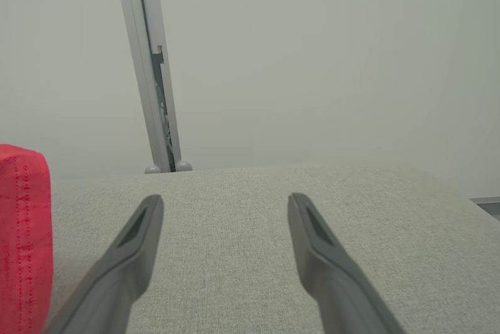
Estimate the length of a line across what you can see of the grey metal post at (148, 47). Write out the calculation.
Actual size ~ 7.3 cm
Endpoints: (131, 50), (166, 44)
Apparent size = sqrt((166 - 131)**2 + (50 - 44)**2) = 36 px
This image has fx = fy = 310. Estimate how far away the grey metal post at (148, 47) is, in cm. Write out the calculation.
Depth = focal length * actual size / apparent size = 310 * 7.3 / 36 = 62.9 cm
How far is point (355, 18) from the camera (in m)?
0.621
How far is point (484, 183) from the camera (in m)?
0.817
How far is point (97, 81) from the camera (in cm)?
65.7
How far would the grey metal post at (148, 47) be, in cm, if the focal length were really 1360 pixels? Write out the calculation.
Depth = focal length * actual size / apparent size = 1360 * 7.3 / 36 = 275.8 cm
